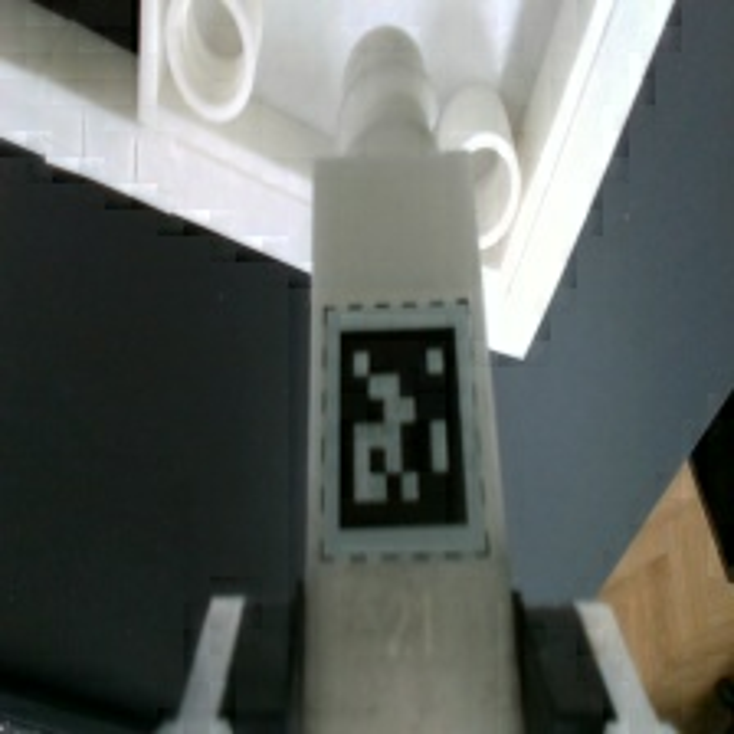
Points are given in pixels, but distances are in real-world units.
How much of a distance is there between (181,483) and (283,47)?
186 millimetres

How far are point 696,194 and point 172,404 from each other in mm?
291

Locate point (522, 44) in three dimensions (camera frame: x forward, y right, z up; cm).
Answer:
(22.4, 6.5, 7.7)

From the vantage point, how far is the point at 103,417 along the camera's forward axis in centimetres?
31.2

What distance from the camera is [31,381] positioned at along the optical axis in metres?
0.30

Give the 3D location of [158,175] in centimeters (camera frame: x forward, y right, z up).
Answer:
(21.5, -8.8, 4.3)

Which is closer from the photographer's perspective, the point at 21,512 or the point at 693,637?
the point at 21,512

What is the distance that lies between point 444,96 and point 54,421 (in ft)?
0.83

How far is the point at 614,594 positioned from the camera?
1.64 meters

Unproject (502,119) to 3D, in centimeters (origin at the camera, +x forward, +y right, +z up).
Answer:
(22.0, 5.5, 5.8)

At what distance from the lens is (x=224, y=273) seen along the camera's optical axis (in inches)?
10.70

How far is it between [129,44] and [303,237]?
8.7 cm

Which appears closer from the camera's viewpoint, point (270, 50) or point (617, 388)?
point (270, 50)

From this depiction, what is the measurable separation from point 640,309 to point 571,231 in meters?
0.08

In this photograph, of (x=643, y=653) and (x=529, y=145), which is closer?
(x=529, y=145)

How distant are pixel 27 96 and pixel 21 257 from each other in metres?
0.08

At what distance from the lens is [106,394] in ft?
1.00

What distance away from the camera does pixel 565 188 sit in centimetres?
22.2

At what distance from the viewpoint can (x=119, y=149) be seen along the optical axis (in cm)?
21.0

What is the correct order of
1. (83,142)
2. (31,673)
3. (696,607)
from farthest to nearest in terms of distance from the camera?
(696,607) > (31,673) > (83,142)

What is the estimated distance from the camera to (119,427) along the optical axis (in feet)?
1.03

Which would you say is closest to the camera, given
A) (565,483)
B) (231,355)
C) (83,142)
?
(83,142)

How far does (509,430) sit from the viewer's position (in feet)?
1.05
